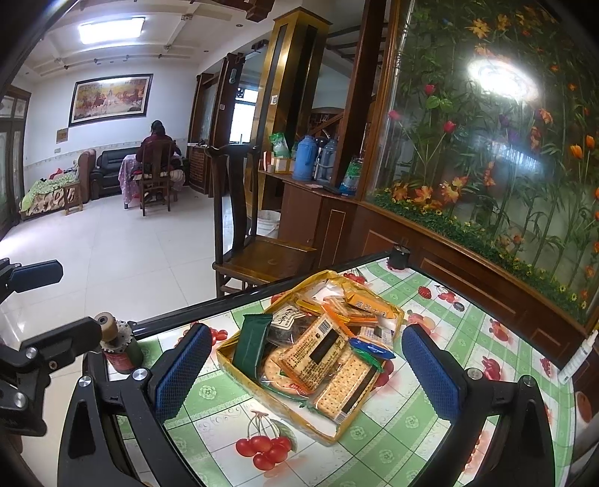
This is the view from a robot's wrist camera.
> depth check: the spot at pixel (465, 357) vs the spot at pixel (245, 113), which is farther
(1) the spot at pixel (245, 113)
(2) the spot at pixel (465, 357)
(1)
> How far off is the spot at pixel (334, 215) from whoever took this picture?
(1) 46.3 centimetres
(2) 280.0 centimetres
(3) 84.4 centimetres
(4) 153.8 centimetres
(4)
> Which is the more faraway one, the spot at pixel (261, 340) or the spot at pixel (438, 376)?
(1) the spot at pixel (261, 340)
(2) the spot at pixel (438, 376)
(1)
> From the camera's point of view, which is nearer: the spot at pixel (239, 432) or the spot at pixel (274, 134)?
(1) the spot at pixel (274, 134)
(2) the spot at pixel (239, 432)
(2)
